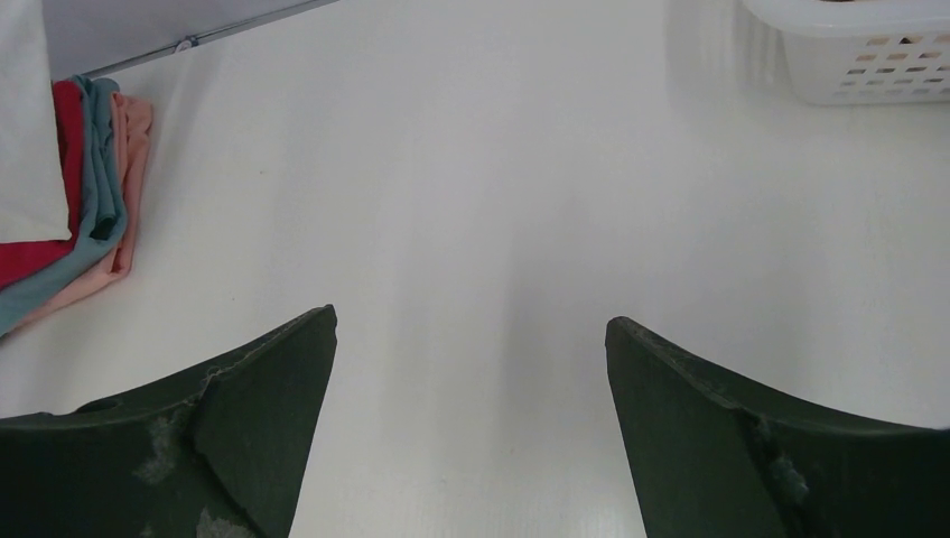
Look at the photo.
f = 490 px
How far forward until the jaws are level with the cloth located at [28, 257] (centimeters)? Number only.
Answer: 17.9
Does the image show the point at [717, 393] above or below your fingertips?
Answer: below
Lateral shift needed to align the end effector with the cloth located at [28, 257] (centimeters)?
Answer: left 37.2
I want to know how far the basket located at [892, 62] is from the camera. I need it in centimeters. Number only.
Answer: 21.0
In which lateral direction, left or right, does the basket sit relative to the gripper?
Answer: right
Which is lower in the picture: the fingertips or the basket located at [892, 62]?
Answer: the fingertips
